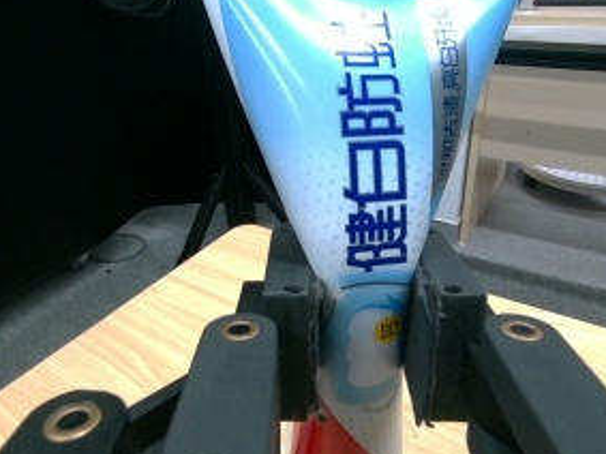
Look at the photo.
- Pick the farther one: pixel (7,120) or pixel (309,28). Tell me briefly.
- Comparing pixel (7,120) with pixel (309,28), the object at greater depth is pixel (7,120).
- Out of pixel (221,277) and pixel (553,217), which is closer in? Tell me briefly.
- Pixel (221,277) and pixel (553,217) differ in depth, and the closer of them is pixel (221,277).
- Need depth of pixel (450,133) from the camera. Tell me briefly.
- Pixel (450,133) lies at roughly 7.7 cm from the camera.
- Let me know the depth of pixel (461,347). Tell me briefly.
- From the lens, pixel (461,347) is about 7.6 cm away.
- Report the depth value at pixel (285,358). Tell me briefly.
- The camera is separated from pixel (285,358) by 7.9 cm.
